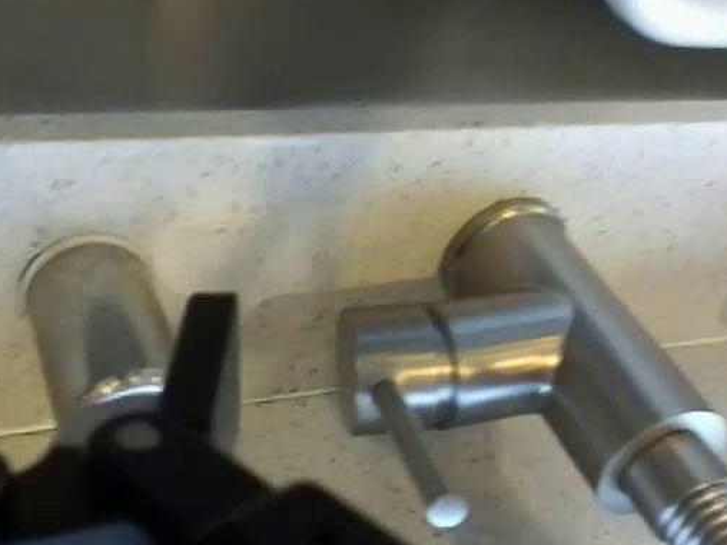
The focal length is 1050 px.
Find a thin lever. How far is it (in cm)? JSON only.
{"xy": [410, 447], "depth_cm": 32.4}
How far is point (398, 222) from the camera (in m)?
0.401
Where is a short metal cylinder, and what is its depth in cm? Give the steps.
Pixel: (86, 286)
Edge pixels: (38, 350), (165, 317)
Apparent size = √((165 - 38)² + (350 - 317)²) = 131 px
Real size ≈ 4.1 cm
Depth = focal length · real size / apparent size = 1050 · 4.1 / 131 = 32.9 cm
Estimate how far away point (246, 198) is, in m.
0.369
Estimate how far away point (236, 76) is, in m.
0.384
